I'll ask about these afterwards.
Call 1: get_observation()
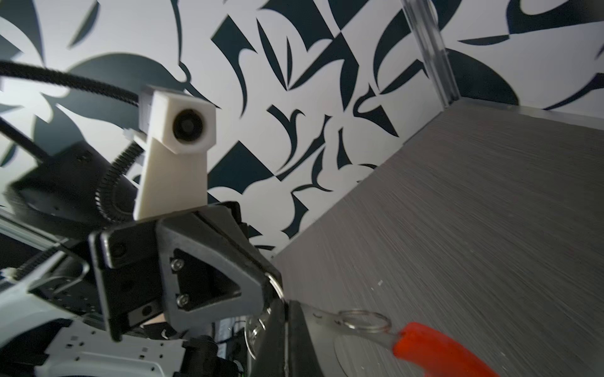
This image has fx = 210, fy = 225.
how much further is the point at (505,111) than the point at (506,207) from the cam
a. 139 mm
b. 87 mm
b

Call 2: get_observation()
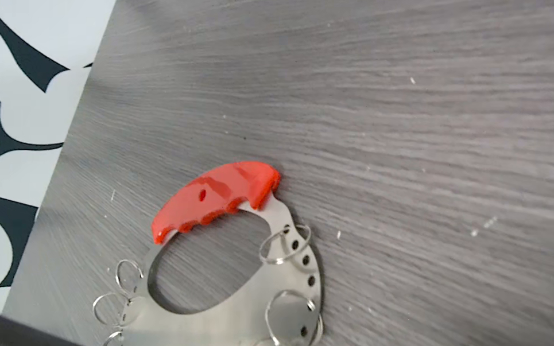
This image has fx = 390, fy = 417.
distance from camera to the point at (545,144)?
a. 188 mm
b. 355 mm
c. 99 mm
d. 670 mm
c

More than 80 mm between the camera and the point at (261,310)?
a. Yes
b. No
a

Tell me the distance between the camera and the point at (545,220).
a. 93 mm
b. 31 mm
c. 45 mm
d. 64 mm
a

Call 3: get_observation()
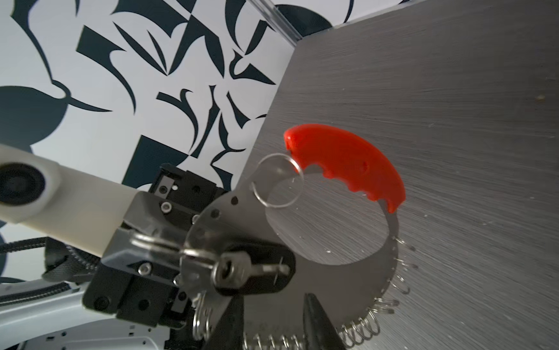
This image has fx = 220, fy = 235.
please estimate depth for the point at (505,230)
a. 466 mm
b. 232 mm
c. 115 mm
b

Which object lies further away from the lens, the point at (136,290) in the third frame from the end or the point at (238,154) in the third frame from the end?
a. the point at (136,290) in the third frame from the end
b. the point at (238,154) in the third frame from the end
b

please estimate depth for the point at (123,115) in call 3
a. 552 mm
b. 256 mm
a

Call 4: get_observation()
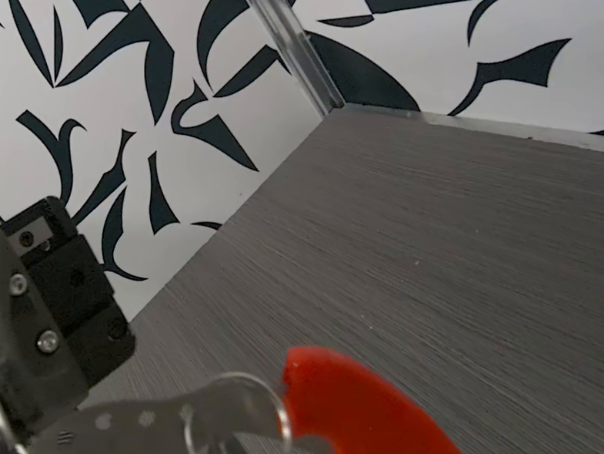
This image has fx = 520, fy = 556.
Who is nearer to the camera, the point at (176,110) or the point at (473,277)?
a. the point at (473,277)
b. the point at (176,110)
a

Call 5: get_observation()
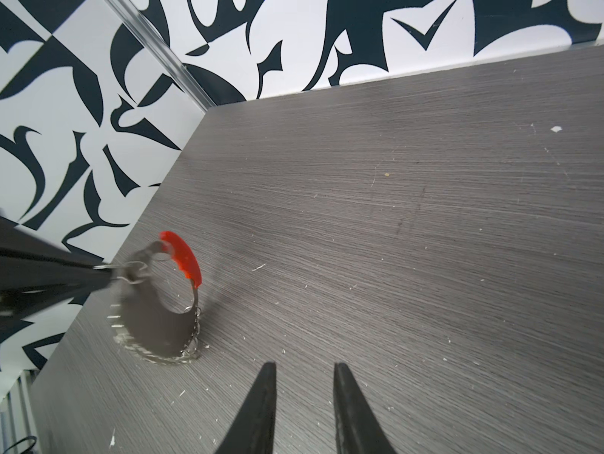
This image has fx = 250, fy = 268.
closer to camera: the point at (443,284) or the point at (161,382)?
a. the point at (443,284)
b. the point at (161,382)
a

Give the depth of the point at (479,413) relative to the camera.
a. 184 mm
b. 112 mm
a

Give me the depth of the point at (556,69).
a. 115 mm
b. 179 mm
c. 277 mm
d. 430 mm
c

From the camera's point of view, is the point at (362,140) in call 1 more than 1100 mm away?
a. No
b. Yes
a

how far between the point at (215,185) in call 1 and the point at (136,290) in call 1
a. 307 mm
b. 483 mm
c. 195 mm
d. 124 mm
b

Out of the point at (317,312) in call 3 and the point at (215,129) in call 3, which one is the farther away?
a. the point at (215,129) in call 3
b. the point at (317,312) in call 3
a

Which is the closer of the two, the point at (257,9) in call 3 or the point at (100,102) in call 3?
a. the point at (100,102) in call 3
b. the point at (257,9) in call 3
a

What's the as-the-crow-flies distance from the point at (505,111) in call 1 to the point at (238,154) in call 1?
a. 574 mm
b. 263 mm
a

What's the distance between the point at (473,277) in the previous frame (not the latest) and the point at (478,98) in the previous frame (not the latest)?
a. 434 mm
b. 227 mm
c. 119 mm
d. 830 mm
b

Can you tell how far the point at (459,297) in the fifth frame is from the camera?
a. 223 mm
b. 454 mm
a

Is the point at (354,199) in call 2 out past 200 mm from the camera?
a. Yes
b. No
b

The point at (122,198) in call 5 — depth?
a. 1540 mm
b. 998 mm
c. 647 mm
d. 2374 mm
c

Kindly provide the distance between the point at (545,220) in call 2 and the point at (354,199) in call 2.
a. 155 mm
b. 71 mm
b

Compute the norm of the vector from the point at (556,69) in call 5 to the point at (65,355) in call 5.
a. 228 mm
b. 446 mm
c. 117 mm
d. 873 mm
d

